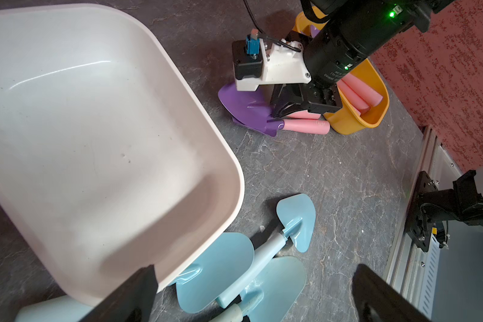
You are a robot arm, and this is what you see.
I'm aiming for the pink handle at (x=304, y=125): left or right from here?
right
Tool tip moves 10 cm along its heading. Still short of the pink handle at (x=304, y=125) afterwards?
yep
